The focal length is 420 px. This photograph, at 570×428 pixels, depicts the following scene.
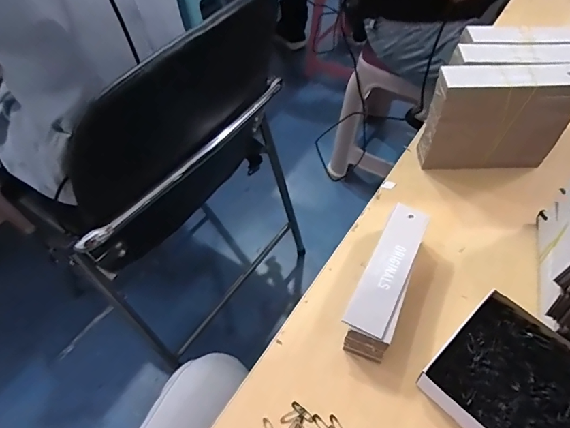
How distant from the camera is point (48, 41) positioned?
1.801 ft

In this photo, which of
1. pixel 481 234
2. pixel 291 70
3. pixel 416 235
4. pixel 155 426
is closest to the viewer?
pixel 416 235

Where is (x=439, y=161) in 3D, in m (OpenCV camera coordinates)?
(0.163, -0.056, 0.437)

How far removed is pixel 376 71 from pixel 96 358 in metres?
1.020

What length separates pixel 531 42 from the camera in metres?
0.410

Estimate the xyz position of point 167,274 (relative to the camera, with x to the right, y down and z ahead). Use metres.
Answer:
(-0.329, 0.169, 1.200)

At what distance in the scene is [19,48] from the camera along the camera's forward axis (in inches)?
22.17

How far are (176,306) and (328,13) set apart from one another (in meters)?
1.100

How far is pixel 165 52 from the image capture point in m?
0.463

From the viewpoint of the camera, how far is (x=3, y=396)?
1.058 metres

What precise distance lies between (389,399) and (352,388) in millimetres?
28

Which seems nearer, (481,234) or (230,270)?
(481,234)

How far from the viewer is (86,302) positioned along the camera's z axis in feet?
3.954

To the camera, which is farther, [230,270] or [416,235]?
[230,270]

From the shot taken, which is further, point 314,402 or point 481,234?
point 481,234

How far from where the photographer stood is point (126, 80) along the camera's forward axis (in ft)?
1.447

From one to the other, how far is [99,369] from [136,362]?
0.324ft

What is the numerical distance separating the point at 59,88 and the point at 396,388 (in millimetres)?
591

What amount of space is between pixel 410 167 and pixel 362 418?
260 mm

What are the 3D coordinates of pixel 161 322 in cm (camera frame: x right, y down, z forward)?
(-32.3, 28.5, 112.8)

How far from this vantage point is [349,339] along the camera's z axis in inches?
12.61

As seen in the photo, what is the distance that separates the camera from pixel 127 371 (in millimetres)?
1055

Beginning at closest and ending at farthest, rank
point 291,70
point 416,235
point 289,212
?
point 416,235, point 289,212, point 291,70
